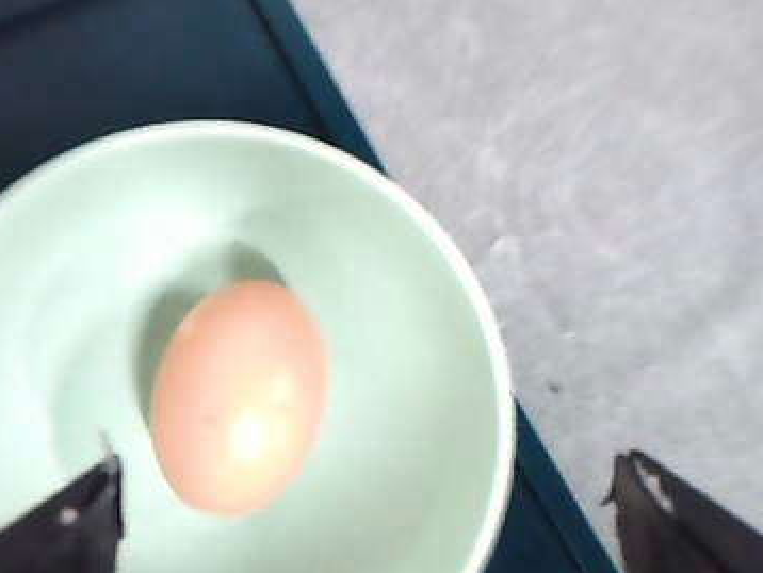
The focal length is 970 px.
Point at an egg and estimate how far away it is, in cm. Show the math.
Pixel: (237, 397)
Opposite edges: (204, 509), (275, 282)
Size in pixels = √((275 − 204)² + (509 − 282)²) = 238 px
True size ≈ 6.2 cm
Depth = focal length × true size / size in pixels = 970 × 6.2 / 238 = 25.3 cm
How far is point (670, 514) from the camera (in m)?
0.108
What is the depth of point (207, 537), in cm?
26.2
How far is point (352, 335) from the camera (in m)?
0.262
